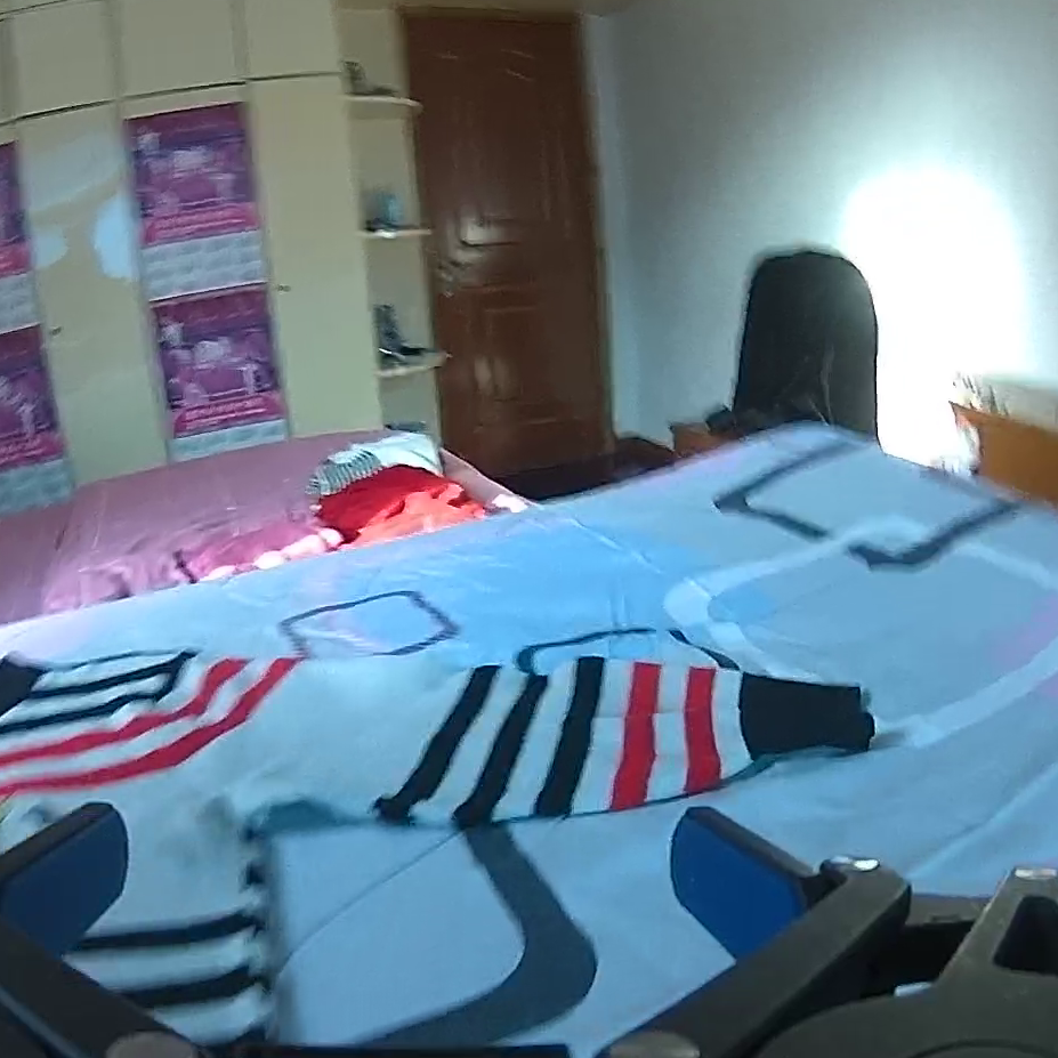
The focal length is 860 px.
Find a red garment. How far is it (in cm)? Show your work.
Position in the image: (393, 503)
Edges: (320, 519), (461, 487)
Span in pixels = sqrt((461 - 320)^2 + (519 - 487)^2) = 145 px
Physical span ≈ 26.6 cm
Distance from the camera = focal length * physical span / span in pixels = 860 * 26.6 / 145 = 157.8 cm
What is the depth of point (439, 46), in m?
2.916
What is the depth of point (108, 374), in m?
2.599
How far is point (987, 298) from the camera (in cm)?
186.4
